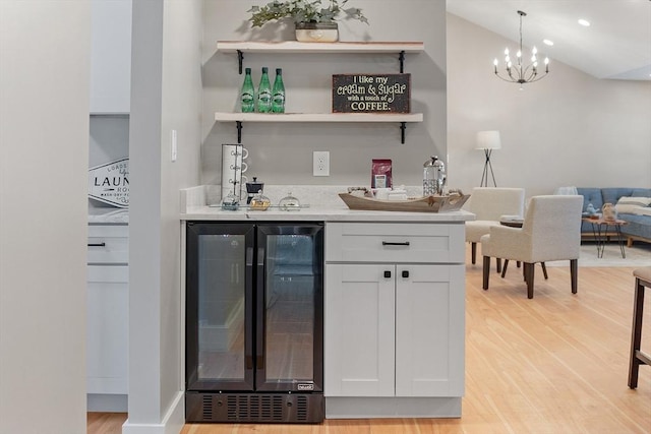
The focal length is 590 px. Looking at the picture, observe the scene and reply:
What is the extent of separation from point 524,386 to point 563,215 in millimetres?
2747

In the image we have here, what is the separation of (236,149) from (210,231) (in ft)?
1.65

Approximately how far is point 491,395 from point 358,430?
761 millimetres

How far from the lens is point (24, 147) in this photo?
973 mm

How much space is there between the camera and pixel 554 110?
9.40 meters

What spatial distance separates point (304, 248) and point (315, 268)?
3.9 inches

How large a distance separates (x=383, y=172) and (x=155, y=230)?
1208 millimetres

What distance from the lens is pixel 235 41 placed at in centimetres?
294

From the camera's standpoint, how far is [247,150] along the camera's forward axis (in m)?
3.01

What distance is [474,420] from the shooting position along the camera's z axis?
2.54m

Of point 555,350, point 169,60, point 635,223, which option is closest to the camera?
point 169,60

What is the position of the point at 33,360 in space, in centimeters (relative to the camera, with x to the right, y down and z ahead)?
(-50, 24, 101)

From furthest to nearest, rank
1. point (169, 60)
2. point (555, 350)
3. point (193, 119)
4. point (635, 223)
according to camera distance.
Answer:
point (635, 223) > point (555, 350) > point (193, 119) > point (169, 60)

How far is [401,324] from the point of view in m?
2.50

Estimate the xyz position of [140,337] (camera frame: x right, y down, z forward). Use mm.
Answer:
(-694, 455, 2232)

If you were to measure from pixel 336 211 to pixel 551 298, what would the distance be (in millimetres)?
3301

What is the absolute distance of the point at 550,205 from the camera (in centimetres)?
521

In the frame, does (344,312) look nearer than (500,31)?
Yes

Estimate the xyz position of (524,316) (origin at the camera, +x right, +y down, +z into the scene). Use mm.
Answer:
(1517, 760, 4527)

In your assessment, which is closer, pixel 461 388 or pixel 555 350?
pixel 461 388

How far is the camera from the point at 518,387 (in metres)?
2.94

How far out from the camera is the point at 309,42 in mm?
2859

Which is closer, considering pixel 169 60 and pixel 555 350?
pixel 169 60
